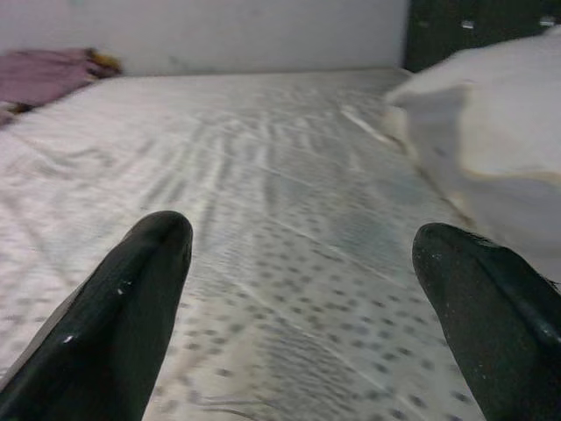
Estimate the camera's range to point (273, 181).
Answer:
49.6 centimeters.
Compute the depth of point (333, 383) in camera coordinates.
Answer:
22.7 centimeters.
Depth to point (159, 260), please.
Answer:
7.7 centimeters.
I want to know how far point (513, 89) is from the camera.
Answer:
35.9 centimeters.
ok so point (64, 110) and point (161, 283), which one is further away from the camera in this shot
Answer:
Point (64, 110).
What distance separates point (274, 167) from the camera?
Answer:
54.1 centimeters.
